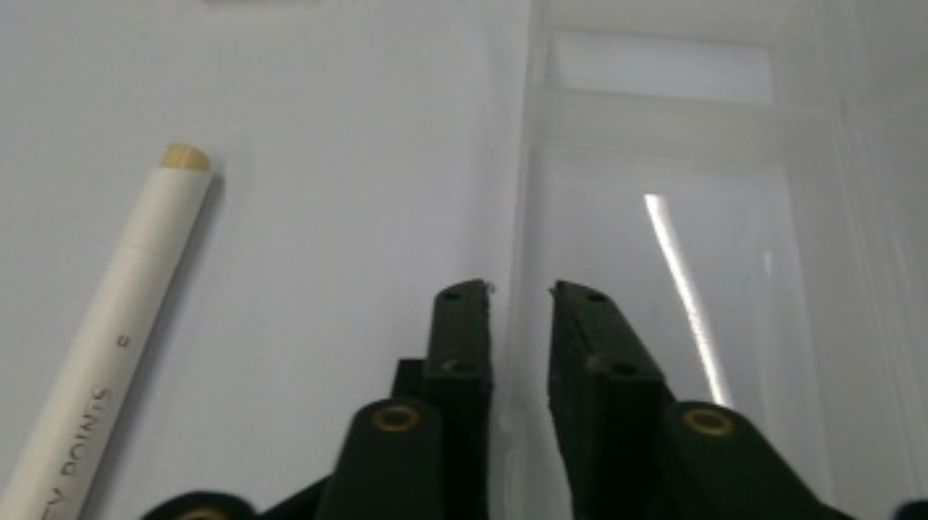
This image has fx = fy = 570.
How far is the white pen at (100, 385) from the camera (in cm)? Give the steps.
True span ≈ 1.3 cm
Edges: (63, 368), (125, 397)
Span in the image = √((125 - 63)² + (397 - 368)²) = 68 px
Distance from the camera = focal length × true span / span in the image = 570 × 1.3 / 68 = 10.9 cm
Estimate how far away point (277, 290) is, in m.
0.13
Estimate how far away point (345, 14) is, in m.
0.17
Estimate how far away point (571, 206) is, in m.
0.14
